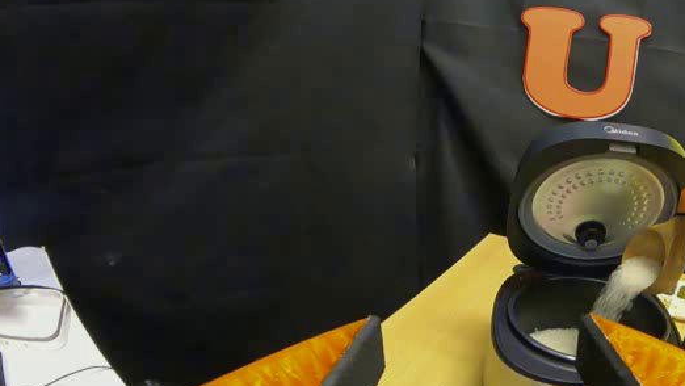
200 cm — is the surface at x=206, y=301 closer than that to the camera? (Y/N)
Y
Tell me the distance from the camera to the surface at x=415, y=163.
roughly 106.7 cm
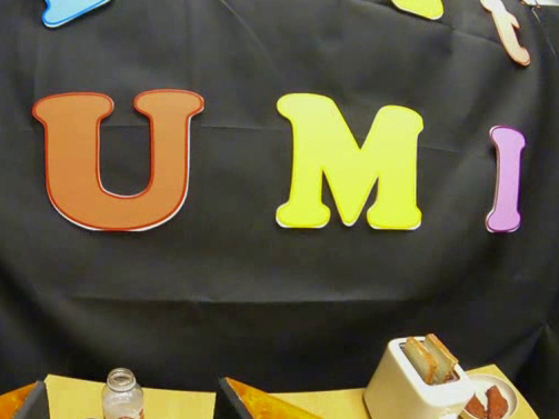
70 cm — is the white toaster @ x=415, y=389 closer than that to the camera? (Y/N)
Y
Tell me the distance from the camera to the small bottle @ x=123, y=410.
roughly 35.5 cm
